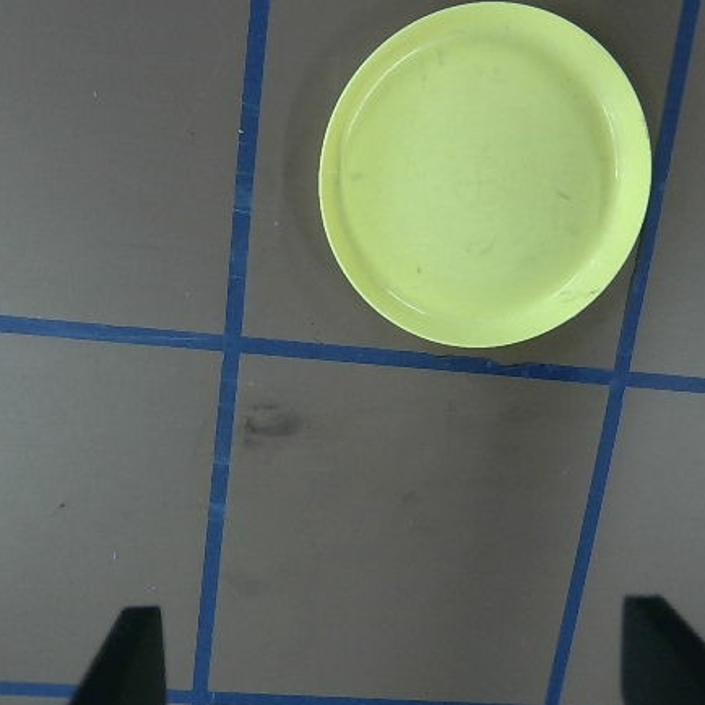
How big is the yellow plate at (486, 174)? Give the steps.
True span ~ 18.7 cm
Opposite edges: (484, 2), (484, 348)
Span in pixels = 348 - 2 = 346 px
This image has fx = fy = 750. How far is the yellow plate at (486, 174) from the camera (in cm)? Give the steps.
Depth = focal length * true span / span in pixels = 750 * 18.7 / 346 = 40.5 cm
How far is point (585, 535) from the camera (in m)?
0.48
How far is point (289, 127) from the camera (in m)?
0.41
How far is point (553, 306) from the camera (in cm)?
43.6
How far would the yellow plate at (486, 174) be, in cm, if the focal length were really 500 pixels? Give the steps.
Depth = focal length * true span / span in pixels = 500 * 18.7 / 346 = 27.0 cm
